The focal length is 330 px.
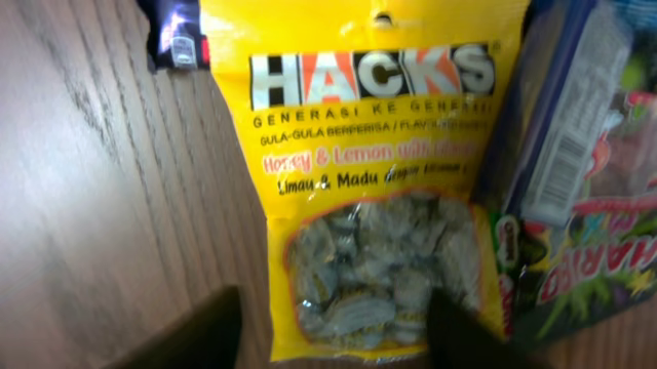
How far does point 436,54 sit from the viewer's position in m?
0.117

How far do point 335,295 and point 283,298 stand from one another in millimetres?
21

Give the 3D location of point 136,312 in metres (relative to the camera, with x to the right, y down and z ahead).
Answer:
(-0.087, 0.057, 0.148)

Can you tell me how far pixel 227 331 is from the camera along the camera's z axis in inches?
3.30

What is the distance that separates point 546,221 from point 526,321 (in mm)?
74

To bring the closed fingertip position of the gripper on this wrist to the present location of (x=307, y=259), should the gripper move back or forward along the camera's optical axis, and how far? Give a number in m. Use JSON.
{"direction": "forward", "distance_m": 0.029}

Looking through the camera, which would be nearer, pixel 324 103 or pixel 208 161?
pixel 324 103

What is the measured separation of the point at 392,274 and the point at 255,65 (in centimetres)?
9.3

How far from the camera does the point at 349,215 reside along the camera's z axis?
0.122 m

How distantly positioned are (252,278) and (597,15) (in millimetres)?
163

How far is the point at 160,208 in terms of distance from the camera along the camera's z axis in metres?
0.140

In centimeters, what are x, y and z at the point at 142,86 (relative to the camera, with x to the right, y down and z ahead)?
(-7.3, -3.8, 12.9)

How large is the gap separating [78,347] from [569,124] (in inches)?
8.53

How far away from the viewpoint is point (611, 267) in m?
0.182

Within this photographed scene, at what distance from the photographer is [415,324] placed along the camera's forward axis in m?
0.139

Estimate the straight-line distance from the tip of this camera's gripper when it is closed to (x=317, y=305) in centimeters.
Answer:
3.9

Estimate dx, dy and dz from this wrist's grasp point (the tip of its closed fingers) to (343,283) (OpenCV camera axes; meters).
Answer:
(0.006, 0.005, 0.034)

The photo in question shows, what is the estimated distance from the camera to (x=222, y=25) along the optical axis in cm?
10.9

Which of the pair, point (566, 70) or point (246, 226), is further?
point (246, 226)

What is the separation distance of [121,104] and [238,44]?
5.5 centimetres

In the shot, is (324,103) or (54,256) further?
(54,256)

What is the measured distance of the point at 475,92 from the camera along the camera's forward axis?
11.8cm

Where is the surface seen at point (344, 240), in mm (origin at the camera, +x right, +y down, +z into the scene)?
(5, 21, 125)

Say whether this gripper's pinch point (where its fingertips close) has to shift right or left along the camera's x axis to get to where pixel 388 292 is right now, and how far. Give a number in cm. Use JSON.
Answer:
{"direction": "right", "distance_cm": 2.4}

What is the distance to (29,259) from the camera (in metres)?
0.135
